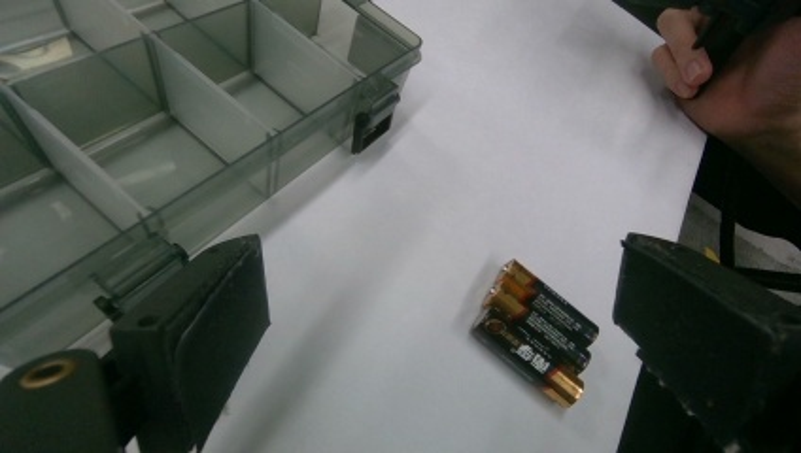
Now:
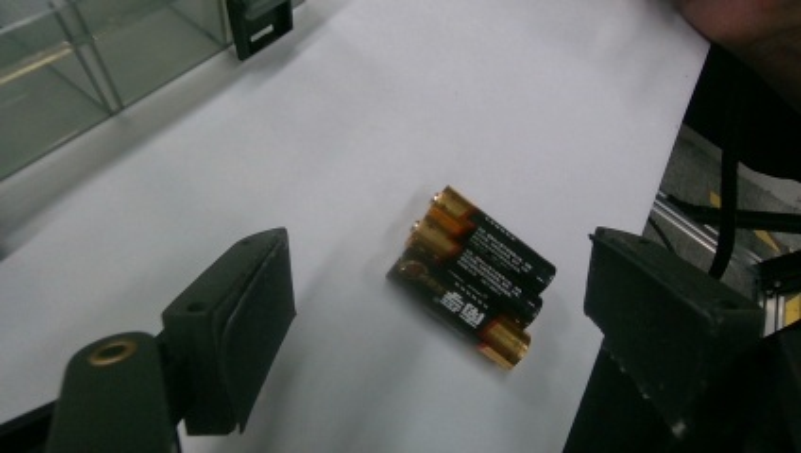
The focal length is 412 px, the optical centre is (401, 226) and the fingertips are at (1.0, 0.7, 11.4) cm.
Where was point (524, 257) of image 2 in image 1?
[574, 318]
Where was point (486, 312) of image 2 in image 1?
[550, 361]
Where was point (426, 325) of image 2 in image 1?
[503, 371]
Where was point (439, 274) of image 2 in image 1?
[514, 330]
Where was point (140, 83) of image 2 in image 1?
[288, 176]
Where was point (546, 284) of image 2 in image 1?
[592, 340]
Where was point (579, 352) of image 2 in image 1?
[617, 397]
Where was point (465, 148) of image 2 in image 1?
[522, 226]
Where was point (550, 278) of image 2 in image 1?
[595, 335]
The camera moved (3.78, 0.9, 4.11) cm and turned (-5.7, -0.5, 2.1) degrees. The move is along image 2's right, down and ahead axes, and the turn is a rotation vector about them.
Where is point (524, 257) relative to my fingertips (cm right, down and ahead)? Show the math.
In image 1: (574, 318)
Lens distortion: small
Corrected for the turn = (574, 318) rotated by (5.7, 0.5, -2.1) degrees = (578, 270)
Shift in x = 578 - 524 = 54 px
Pixels from centre = 578 - 401 = 177 px
Depth = (focal length * move right - pixels from centre * move ahead) / shift = (412 * 3.78 - 177 * 4.11) / 54 = (1557.36 - 727.47) / 54 = 829.89 / 54 = 15.4 cm
Right of the camera = (x - centre x) * depth / focal length = (524 - 401) * 15.4 / 412 = 4.6 cm
Down from the camera = (y - centre y) * depth / focal length = (257 - 226) * 15.4 / 412 = 1.2 cm
From the fingertips = (right, down, depth) - fingertips = (4.6, 1.2, 15.4) - (1.0, 0.7, 11.4) = (3.6, 0.5, 4.0) cm
Between the fingers? no
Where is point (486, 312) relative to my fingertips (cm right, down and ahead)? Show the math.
In image 1: (550, 361)
Lens distortion: small
Corrected for the turn = (550, 361) rotated by (5.7, 0.5, -2.1) degrees = (554, 312)
Shift in x = 554 - 486 = 68 px
Pixels from centre = 554 - 401 = 153 px
Depth = (focal length * move right - pixels from centre * move ahead) / shift = (412 * 3.78 - 153 * 4.11) / 68 = (1557.36 - 628.83) / 68 = 928.53 / 68 = 13.7 cm
Right of the camera = (x - centre x) * depth / focal length = (486 - 401) * 13.7 / 412 = 2.8 cm
Down from the camera = (y - centre y) * depth / focal length = (312 - 226) * 13.7 / 412 = 2.9 cm
From the fingertips = (right, down, depth) - fingertips = (2.8, 2.9, 13.7) - (1.0, 0.7, 11.4) = (1.8, 2.2, 2.3) cm
Between the fingers? no
